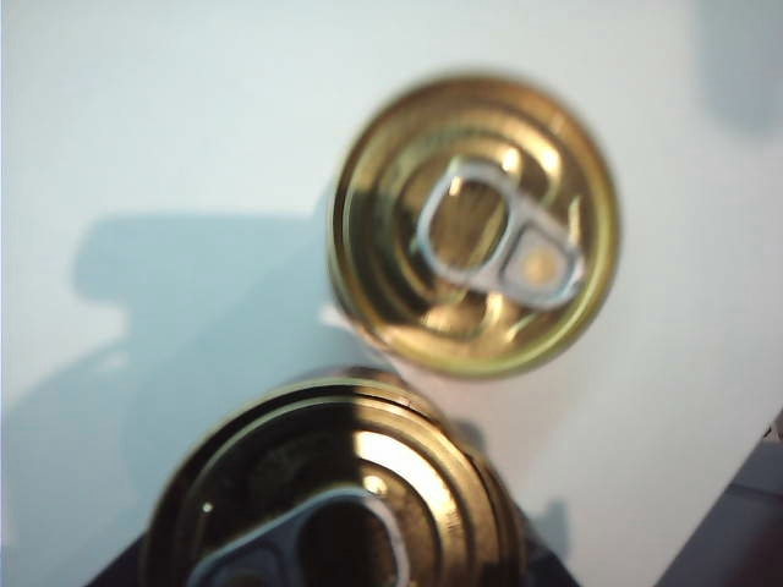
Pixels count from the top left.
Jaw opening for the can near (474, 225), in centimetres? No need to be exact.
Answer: 5
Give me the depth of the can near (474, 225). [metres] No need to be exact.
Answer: 0.10
